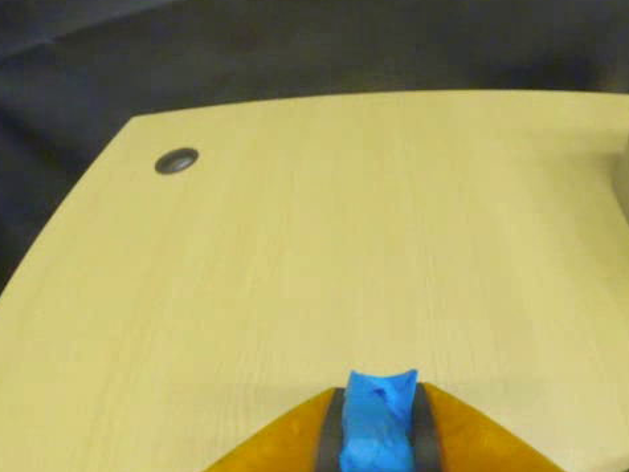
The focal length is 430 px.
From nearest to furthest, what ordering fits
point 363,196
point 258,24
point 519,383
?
point 519,383, point 363,196, point 258,24

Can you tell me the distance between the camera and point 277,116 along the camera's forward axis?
0.520m

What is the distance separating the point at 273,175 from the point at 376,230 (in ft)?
0.450

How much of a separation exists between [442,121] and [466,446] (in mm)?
442

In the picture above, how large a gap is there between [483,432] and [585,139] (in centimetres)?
44.6

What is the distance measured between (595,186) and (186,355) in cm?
40.2

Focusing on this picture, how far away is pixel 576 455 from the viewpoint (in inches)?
7.08

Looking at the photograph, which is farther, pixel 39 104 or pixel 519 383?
pixel 39 104

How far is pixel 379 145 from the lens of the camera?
44.1 centimetres

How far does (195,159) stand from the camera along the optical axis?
0.468 m

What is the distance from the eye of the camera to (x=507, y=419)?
0.209 metres

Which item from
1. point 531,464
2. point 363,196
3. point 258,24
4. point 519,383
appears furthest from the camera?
point 258,24

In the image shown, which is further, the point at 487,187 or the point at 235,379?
the point at 487,187

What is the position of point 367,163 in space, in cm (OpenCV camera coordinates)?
(5.3, -8.3, 41.8)

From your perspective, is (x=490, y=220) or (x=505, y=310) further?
(x=490, y=220)

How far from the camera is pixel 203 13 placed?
521 mm

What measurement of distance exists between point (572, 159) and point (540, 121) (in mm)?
92

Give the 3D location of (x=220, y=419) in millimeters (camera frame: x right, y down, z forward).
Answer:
(-62, 130, 239)

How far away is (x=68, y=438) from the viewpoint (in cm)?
23.0

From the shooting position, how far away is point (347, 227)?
1.160 ft

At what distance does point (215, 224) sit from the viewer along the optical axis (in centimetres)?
37.8

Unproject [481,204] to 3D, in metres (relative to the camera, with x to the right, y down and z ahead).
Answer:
(0.147, -0.030, 0.351)

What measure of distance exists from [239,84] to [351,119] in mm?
229
